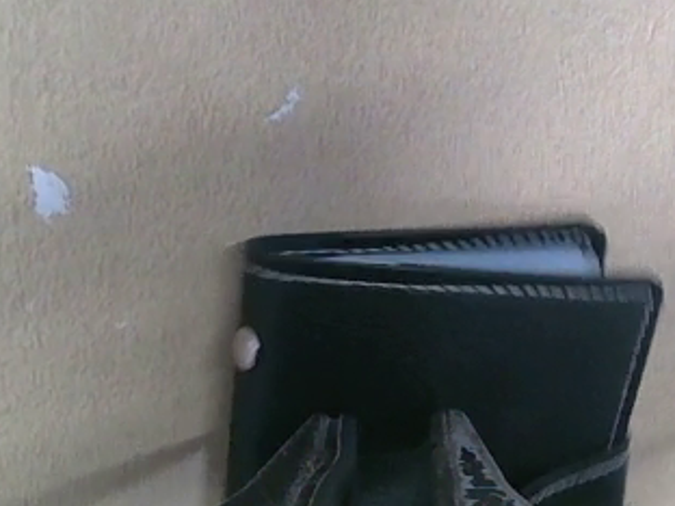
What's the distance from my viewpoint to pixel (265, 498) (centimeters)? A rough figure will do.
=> about 10 centimeters
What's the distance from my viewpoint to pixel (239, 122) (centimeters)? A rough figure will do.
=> about 14 centimeters
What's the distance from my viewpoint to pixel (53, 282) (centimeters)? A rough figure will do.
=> about 14 centimeters
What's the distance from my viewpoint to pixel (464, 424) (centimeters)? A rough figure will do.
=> about 13 centimeters
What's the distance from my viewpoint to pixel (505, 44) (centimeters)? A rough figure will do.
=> about 16 centimeters
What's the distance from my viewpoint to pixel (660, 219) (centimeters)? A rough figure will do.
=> about 19 centimeters
